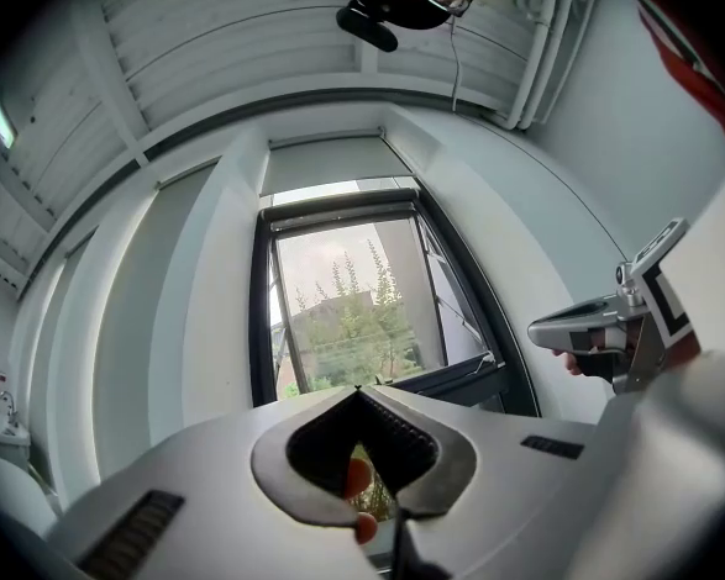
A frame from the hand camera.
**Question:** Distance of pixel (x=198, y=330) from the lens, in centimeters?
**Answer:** 25.7 cm

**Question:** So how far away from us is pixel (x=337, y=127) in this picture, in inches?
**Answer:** 36.9 in

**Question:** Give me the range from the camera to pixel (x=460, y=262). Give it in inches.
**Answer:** 24.4 in

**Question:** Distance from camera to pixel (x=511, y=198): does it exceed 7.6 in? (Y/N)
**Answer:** Y

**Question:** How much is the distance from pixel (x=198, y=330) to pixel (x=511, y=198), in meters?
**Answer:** 0.754 m

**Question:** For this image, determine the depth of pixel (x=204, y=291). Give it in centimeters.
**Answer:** 29.6 cm

